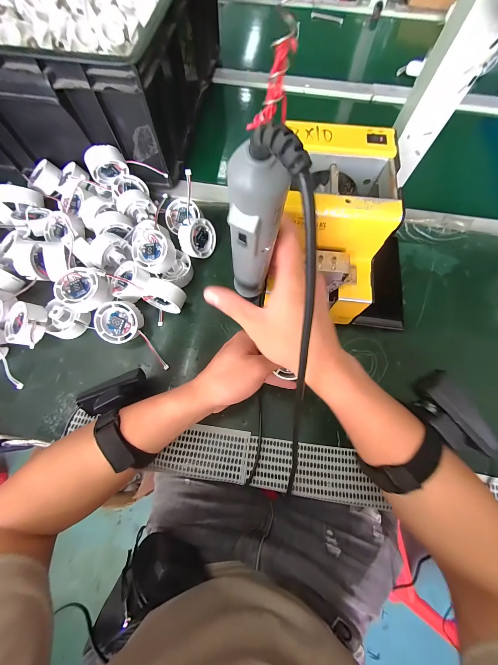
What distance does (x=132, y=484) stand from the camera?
0.817m

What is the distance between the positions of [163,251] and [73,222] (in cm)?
16.0

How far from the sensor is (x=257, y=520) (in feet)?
1.387

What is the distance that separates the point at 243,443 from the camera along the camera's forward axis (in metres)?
0.299

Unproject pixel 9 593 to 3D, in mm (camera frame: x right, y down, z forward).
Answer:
(-183, 200, 189)

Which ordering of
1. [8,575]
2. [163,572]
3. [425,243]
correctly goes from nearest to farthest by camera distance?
[8,575]
[163,572]
[425,243]

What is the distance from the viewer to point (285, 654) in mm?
238

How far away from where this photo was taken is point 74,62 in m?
0.282

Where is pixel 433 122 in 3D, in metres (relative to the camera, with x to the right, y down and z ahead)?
(0.205, -0.232, 0.274)

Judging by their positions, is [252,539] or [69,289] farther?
[252,539]

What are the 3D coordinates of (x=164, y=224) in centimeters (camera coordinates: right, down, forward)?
(-13.3, -16.9, 38.9)

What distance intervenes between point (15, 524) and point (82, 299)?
0.765 ft

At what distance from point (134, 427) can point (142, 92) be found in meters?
0.389

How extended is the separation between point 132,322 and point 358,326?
30.9 cm

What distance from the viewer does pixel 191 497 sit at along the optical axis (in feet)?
1.449

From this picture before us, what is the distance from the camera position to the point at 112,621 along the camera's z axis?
325mm

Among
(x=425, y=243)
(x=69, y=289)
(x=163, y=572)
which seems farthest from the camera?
(x=425, y=243)

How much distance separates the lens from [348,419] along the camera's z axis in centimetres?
22.0

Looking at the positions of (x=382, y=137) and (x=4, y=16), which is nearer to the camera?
(x=382, y=137)

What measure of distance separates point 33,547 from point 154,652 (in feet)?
0.485

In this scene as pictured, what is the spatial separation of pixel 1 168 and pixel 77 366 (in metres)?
0.421

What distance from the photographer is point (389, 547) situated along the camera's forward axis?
40.3 centimetres

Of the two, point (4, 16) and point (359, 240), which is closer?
point (359, 240)
